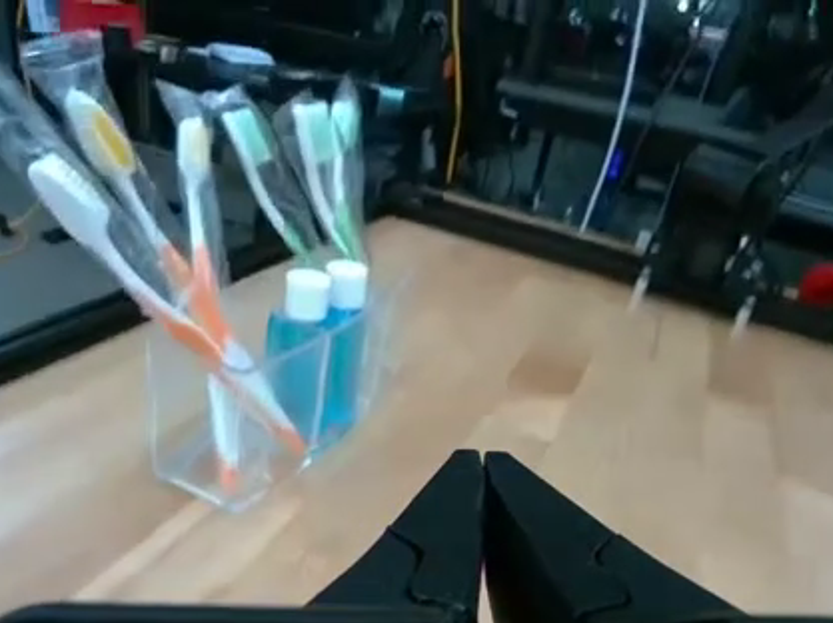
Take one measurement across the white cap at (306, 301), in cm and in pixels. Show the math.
Real size: about 2.5 cm
Opposite edges: (305, 320), (309, 270)
Apparent size = sqrt((309 - 305)^2 + (320 - 270)^2) = 50 px
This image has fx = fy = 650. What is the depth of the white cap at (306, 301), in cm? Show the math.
Distance = focal length * real size / apparent size = 650 * 2.5 / 50 = 32.5 cm
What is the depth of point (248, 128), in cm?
32.7
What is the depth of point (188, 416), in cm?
36.7
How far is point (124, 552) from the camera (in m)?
0.276
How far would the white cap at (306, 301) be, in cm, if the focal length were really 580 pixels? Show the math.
Distance = focal length * real size / apparent size = 580 * 2.5 / 50 = 29.0 cm
